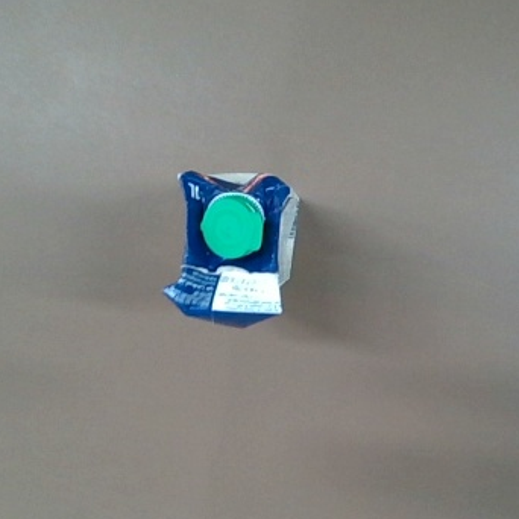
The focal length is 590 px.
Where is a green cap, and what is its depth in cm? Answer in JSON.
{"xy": [229, 228], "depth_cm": 29.8}
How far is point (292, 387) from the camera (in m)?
0.519
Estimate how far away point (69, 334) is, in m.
0.514
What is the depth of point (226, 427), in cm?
52.8
